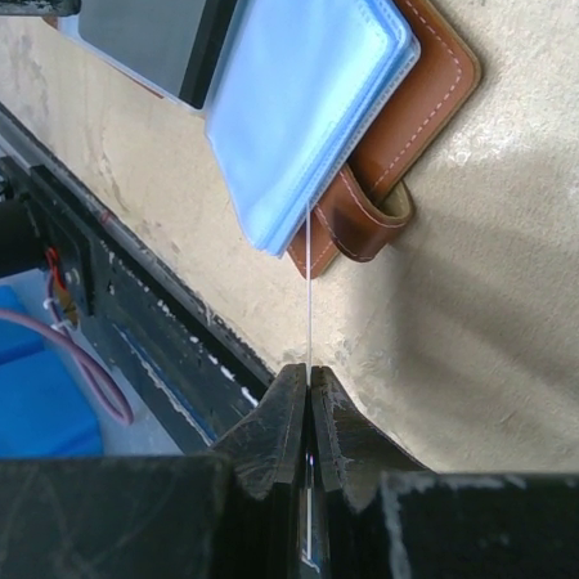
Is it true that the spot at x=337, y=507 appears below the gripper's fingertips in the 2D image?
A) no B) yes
B

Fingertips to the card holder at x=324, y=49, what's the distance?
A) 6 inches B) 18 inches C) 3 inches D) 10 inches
C

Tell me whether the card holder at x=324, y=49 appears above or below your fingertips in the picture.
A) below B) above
B

